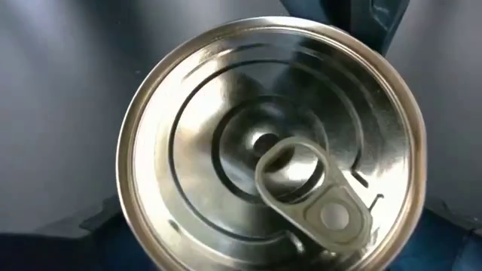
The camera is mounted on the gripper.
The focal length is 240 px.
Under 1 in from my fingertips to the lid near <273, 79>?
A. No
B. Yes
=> A
